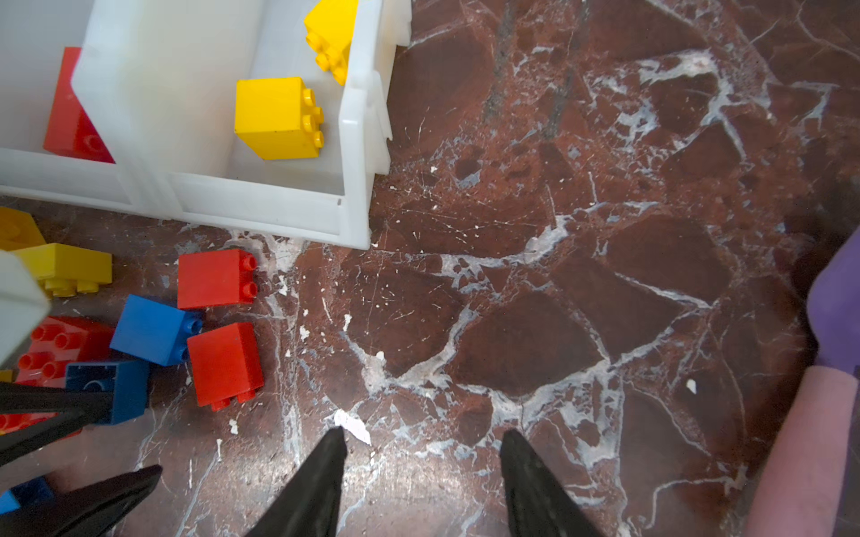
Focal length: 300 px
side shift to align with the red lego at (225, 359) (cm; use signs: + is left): +11.2
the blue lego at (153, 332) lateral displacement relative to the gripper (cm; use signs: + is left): +15.8
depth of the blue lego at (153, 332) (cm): 18.3
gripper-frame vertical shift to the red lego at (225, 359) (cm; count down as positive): +3.7
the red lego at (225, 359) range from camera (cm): 17.9
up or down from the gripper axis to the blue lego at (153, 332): down
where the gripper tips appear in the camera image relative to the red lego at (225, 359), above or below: below
